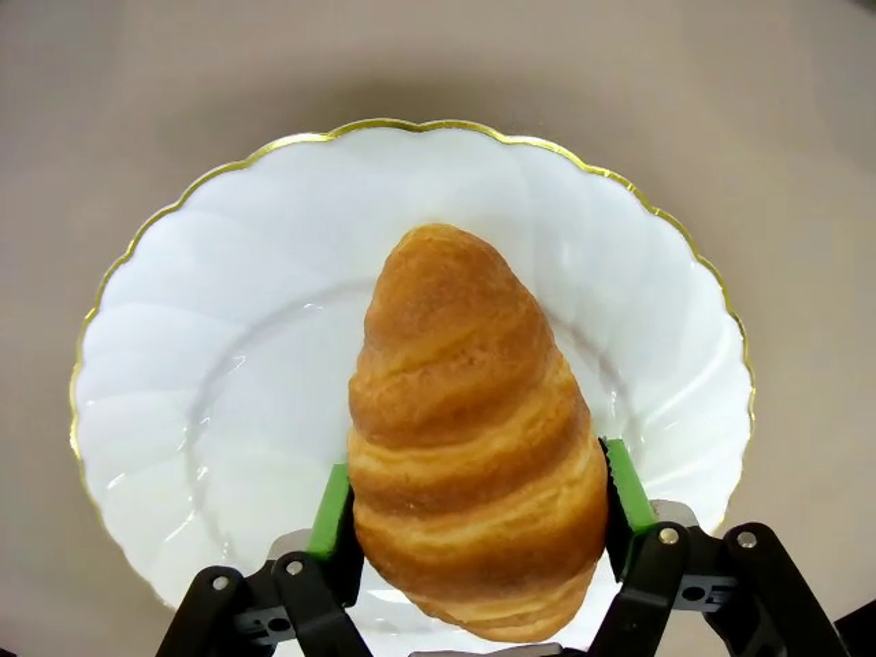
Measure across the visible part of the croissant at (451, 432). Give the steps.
Physical span ≈ 5.9 cm
Edge pixels: (349, 432), (593, 432)
Span in the image = 593 − 349 = 244 px
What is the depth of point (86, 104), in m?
0.102
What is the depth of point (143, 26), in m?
0.096
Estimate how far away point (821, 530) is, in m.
0.195
